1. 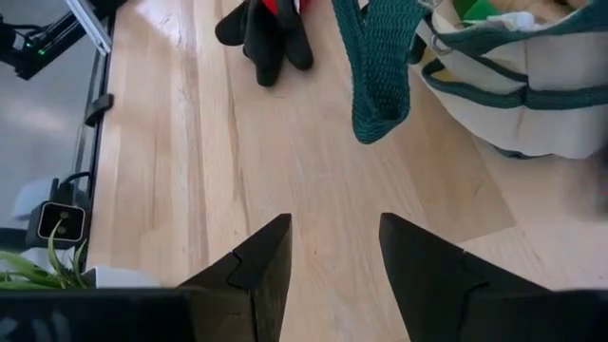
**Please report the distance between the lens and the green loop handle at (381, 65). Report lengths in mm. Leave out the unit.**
105

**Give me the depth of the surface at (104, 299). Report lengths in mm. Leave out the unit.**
35

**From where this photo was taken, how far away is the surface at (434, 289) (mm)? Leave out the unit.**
70

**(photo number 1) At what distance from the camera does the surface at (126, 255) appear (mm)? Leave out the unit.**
332

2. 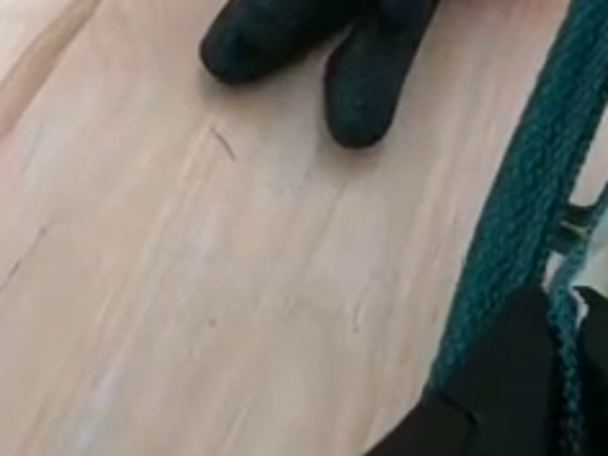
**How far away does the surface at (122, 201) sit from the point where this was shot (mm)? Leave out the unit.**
248

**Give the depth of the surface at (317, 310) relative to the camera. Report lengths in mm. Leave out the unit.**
238

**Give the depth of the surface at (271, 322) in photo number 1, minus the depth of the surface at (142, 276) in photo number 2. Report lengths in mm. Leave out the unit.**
-166

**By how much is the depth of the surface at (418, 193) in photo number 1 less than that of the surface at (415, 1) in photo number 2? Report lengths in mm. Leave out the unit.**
33

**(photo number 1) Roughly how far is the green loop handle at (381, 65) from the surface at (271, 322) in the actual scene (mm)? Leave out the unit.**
86

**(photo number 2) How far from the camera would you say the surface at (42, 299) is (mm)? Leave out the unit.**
235

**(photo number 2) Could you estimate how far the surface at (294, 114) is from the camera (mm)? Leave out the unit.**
264

